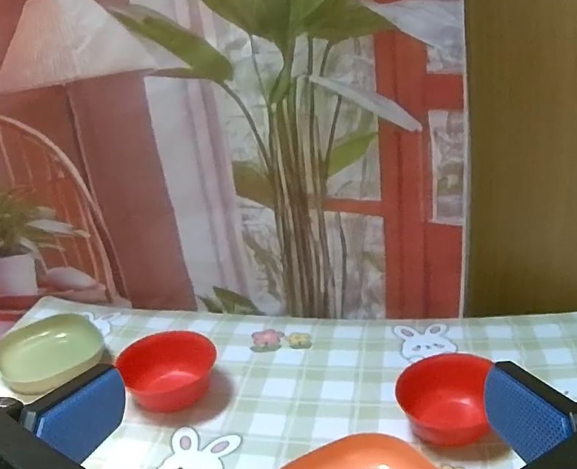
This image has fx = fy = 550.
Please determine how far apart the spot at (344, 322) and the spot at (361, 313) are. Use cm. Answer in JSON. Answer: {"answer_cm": 5.8}
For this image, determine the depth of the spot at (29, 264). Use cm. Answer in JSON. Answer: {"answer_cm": 84.3}
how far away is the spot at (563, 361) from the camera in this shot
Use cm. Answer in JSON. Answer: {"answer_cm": 60.0}
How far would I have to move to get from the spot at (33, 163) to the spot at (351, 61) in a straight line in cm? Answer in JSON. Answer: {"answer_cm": 46.6}
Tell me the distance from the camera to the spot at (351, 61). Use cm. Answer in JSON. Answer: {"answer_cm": 63.5}
